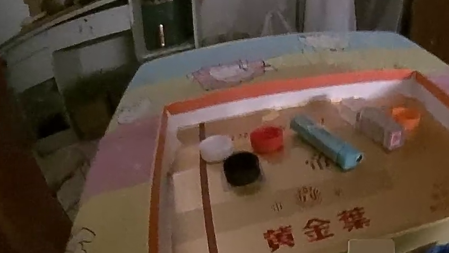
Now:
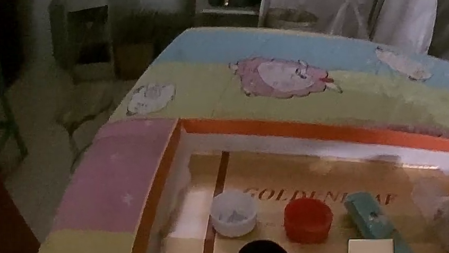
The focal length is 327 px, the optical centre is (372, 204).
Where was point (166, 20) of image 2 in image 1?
[111, 74]
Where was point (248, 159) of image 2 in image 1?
[218, 122]
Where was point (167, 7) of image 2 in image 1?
[110, 62]
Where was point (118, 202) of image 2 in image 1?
[131, 170]
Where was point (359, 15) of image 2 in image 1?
[284, 20]
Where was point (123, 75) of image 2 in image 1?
[85, 135]
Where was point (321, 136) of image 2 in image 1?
[266, 92]
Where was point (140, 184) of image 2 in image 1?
[145, 156]
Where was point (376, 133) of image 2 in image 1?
[304, 80]
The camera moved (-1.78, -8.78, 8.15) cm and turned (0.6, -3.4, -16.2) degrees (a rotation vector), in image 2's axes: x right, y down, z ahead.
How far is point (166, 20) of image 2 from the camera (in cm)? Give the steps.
In image 1: (111, 74)
Lens distortion: too large to triangulate
Estimated depth ≈ 128.1 cm
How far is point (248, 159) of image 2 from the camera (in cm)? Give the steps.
In image 1: (218, 122)
Lens distortion: too large to triangulate
Estimated depth ≈ 23.7 cm
